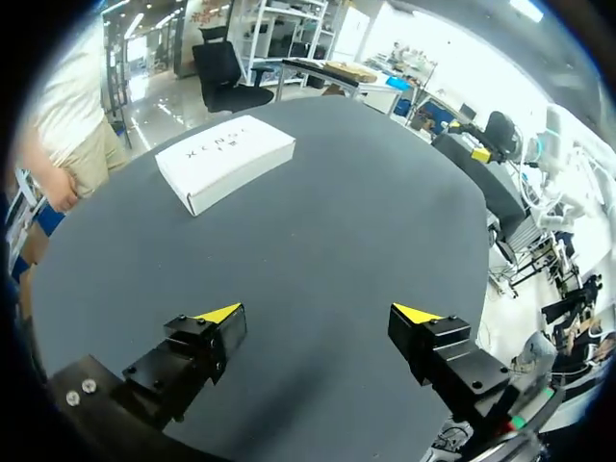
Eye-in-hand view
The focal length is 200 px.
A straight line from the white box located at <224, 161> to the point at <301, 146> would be 17.2 centimeters long.
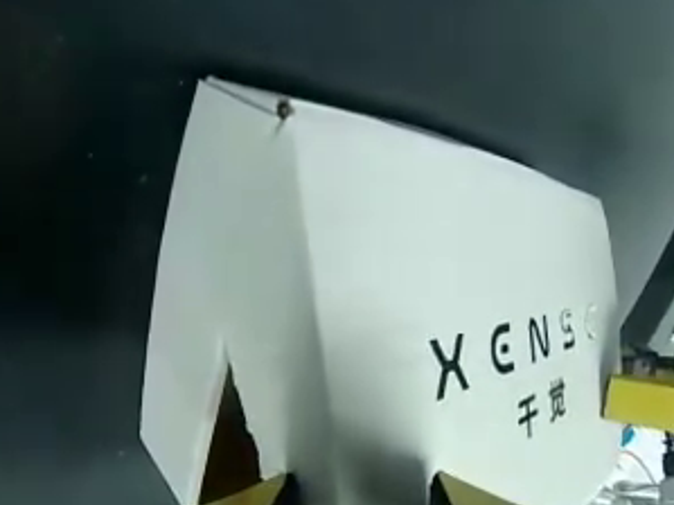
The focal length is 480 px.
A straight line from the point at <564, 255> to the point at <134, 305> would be 17.1 centimeters long.
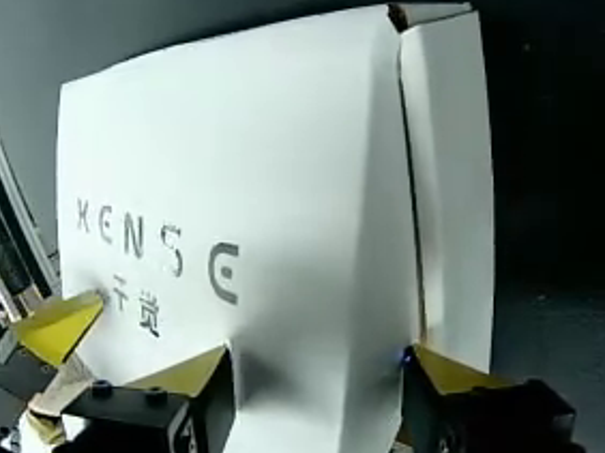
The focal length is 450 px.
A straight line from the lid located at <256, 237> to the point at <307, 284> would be 1.8 centimeters long.
